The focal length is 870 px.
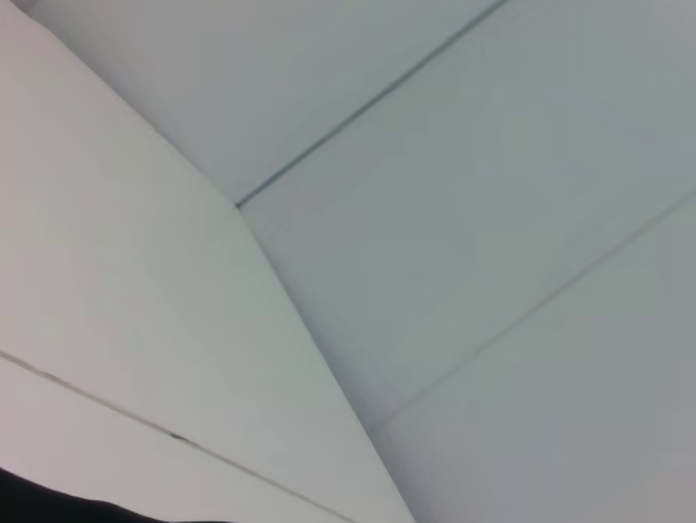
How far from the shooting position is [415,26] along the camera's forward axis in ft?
3.51

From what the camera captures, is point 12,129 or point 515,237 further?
point 515,237

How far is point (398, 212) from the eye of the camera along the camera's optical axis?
1.04m

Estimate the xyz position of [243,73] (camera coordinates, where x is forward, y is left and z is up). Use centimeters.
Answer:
(102.3, 12.2, 22.1)

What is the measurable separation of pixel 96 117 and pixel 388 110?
1.291ft

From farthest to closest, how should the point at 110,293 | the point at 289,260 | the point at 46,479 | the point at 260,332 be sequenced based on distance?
the point at 289,260, the point at 260,332, the point at 110,293, the point at 46,479

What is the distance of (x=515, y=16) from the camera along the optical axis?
3.496 feet

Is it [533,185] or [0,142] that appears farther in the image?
[533,185]

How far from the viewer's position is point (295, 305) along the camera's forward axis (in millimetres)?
1061

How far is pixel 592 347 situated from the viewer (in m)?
0.90

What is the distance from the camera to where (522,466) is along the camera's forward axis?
887mm

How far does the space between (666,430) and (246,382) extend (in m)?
0.42

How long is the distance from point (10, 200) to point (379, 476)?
0.50 m

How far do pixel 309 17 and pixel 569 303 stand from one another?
441mm

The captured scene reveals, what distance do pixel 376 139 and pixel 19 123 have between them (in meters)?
0.53

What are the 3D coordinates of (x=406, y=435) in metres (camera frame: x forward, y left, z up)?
(0.948, -0.064, -0.189)

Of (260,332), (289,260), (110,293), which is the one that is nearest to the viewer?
(110,293)

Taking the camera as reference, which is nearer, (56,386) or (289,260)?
(56,386)

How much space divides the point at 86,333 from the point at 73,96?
37.8 centimetres

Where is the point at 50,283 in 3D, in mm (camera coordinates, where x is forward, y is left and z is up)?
(498, 167, -12)

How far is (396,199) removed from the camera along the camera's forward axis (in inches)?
41.30

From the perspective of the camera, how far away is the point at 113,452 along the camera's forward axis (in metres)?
0.44

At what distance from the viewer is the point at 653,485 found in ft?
2.73
